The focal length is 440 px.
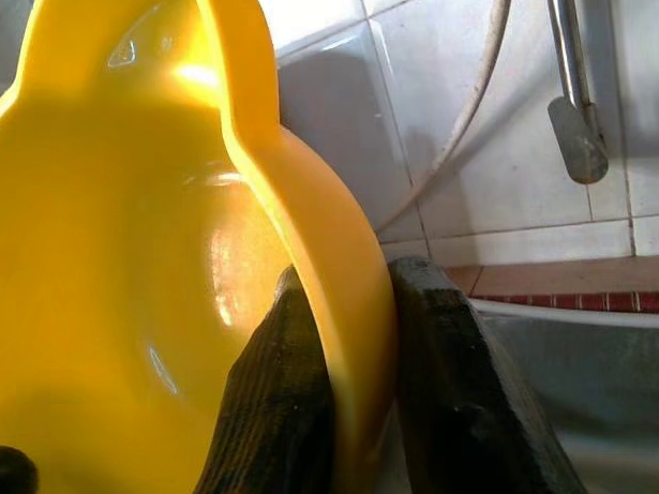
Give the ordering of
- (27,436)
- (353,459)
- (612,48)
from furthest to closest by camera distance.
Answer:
(612,48) → (27,436) → (353,459)

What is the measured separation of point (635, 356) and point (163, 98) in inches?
14.48

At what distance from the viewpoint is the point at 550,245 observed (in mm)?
410

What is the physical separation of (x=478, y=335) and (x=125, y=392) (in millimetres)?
129

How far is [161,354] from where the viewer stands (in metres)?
0.15

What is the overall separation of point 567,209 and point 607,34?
0.14m

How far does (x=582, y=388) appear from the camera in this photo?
356 millimetres

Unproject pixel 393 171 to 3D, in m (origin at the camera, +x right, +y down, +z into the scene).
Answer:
(0.068, -0.080, 0.459)

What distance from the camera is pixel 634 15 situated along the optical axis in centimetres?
31.6

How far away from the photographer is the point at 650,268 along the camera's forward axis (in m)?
0.35

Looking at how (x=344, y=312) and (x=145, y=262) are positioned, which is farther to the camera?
(x=145, y=262)

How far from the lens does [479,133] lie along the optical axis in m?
0.40

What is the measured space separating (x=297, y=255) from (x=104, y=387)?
119 mm

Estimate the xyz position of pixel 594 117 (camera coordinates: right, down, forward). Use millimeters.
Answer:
(199, -97, 322)

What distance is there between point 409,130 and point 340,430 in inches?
16.02

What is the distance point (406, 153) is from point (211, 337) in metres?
0.34

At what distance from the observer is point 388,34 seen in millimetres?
406

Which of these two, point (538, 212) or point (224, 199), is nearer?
point (224, 199)

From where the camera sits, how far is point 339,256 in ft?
0.21

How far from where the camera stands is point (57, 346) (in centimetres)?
14.0

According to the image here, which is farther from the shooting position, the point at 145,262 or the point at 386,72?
the point at 386,72

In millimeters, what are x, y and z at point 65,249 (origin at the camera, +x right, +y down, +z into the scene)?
(-87, 1, 139)

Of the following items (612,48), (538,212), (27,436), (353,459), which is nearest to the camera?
(353,459)
